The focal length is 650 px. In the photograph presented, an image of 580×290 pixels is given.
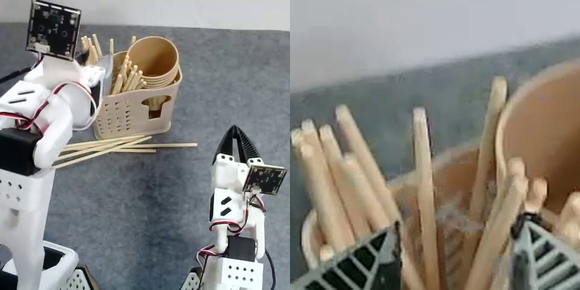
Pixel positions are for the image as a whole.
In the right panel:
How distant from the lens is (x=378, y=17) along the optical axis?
1.546 feet

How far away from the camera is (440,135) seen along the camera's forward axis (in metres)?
0.475

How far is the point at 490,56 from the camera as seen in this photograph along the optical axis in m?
0.525

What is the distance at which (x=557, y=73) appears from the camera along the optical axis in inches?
9.54

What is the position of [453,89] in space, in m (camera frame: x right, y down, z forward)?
(0.014, -0.044, 0.509)

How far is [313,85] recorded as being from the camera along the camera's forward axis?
1.633ft

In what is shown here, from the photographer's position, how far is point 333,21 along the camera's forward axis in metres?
0.461

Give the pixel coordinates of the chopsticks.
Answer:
(424, 229)

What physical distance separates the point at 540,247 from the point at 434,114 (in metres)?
0.371

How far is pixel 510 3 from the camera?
49.1 cm

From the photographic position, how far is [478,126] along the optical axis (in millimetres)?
481

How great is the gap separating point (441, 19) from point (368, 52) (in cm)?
6.1

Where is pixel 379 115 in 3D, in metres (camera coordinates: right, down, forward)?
(-0.042, -0.022, 0.491)
